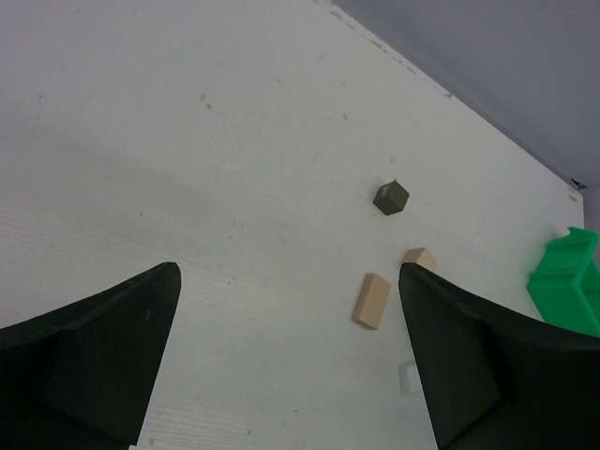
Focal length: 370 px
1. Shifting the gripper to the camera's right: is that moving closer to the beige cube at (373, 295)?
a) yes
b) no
a)
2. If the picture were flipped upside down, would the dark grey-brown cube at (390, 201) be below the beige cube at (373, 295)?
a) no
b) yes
b)
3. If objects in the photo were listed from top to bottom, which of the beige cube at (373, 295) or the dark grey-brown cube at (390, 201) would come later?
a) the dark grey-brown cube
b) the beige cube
b)
